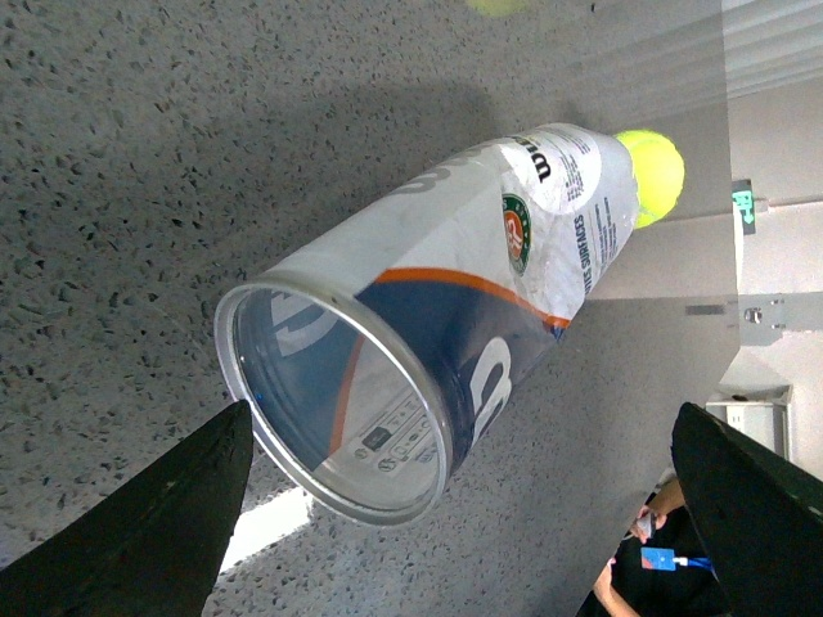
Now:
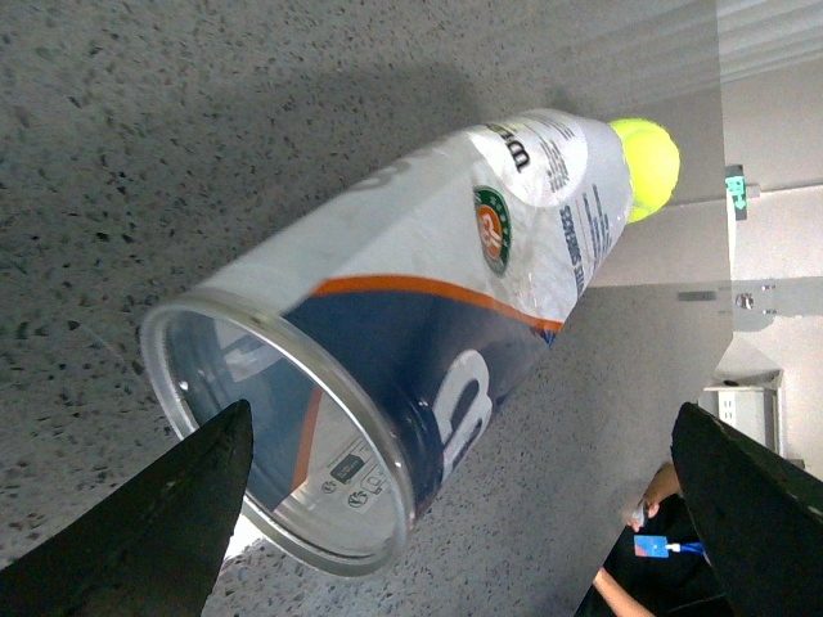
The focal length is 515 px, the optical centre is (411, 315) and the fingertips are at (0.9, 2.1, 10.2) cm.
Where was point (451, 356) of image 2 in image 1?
[484, 340]
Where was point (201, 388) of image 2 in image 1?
[255, 360]
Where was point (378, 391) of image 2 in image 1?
[430, 363]
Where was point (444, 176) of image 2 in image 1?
[479, 184]
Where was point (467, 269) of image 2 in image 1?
[496, 266]
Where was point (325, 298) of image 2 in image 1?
[388, 285]
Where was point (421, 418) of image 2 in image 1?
[460, 389]
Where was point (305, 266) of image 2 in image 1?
[369, 257]
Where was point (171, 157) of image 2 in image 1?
[233, 156]
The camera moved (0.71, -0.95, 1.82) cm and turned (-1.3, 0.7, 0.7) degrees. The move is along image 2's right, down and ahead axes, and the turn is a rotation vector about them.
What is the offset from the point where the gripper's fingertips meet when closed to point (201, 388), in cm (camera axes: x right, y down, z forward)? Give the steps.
Same point in image 1: (255, 360)
Lens distortion: small
Corrected for the turn = (255, 360) rotated by (1.3, -0.7, -0.7) degrees = (249, 350)
Parallax in x = 249 − 201 = 48 px
Pixels from centre = 249 − 411 = -162 px
Depth = (focal length × move right − pixels from centre × move ahead) ÷ parallax = (515 × 0.71 − (-162) × 1.82) ÷ 48 = (365.65 − (-294.84)) ÷ 48 = 660.49 ÷ 48 = 13.8 cm
Right of the camera = (x − centre x) × depth ÷ focal length = (201 − 411) × 13.8 ÷ 515 = -5.6 cm
Down from the camera = (y − centre y) × depth ÷ focal length = (388 − 315) × 13.8 ÷ 515 = 2.0 cm
Offset = (right, down, depth) − fingertips = (-5.6, 2.0, 13.8) − (0.9, 2.1, 10.2) = (-6.5, -0.1, 3.6) cm
Between the fingers? no
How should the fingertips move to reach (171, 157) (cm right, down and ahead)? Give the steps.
Same point in image 1: (233, 156)
Lens distortion: small
Corrected for the turn = (233, 156) rotated by (1.3, -0.7, -0.7) degrees = (223, 145)
Parallax in x = 223 − 171 = 52 px
Pixels from centre = 223 − 411 = -188 px
Depth = (focal length × move right − pixels from centre × move ahead) ÷ parallax = (515 × 0.71 − (-188) × 1.82) ÷ 52 = (365.65 − (-342.16)) ÷ 52 = 707.81 ÷ 52 = 13.6 cm
Right of the camera = (x − centre x) × depth ÷ focal length = (171 − 411) × 13.6 ÷ 515 = -6.3 cm
Down from the camera = (y − centre y) × depth ÷ focal length = (157 − 315) × 13.6 ÷ 515 = -4.2 cm
Offset = (right, down, depth) − fingertips = (-6.3, -4.2, 13.6) − (0.9, 2.1, 10.2) = (-7.2, -6.3, 3.4) cm
Between the fingers? no
